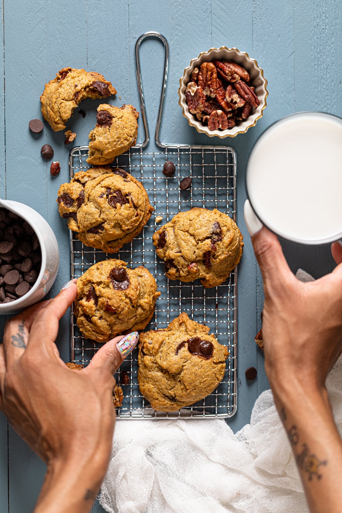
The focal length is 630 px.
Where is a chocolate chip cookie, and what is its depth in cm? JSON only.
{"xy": [179, 365], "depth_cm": 49.1}
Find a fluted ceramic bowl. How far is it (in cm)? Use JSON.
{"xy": [254, 82], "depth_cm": 49.5}
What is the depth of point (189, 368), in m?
0.491
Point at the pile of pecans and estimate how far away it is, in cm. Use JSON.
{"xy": [220, 94], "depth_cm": 48.8}
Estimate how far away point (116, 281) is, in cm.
48.9
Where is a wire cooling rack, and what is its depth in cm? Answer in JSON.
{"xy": [172, 292], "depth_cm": 51.9}
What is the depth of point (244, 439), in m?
0.515
